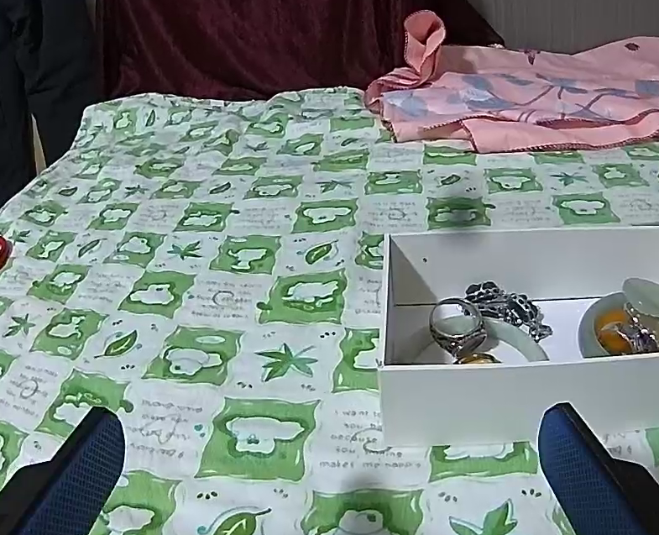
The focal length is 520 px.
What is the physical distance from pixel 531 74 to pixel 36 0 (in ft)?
2.578

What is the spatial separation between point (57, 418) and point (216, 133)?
0.383 metres

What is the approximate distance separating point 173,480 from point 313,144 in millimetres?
357

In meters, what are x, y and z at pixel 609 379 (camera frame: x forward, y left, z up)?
(0.168, -0.103, -0.041)

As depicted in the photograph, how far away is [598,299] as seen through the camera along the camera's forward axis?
0.253m

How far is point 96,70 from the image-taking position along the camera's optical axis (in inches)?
25.87

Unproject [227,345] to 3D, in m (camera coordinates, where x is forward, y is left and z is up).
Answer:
(0.261, 0.053, -0.040)

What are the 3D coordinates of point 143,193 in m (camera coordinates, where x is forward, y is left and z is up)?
(0.436, 0.165, 0.065)

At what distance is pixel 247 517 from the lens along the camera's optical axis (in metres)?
0.177

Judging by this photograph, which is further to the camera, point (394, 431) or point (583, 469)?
point (394, 431)

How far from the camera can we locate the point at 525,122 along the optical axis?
425 millimetres

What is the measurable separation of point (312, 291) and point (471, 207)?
0.139 meters

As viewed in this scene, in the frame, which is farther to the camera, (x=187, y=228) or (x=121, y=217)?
(x=121, y=217)

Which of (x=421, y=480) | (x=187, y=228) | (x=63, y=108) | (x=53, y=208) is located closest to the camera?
(x=421, y=480)

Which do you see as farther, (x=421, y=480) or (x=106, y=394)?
(x=106, y=394)

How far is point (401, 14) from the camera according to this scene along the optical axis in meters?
0.560

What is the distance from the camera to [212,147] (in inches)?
19.81

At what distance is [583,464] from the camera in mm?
81

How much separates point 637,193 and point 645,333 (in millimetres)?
193

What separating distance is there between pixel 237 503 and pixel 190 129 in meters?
0.477

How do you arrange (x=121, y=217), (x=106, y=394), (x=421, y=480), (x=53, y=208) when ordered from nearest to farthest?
(x=421, y=480) < (x=106, y=394) < (x=121, y=217) < (x=53, y=208)

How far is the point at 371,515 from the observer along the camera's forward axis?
6.86 inches

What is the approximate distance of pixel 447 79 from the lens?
553mm
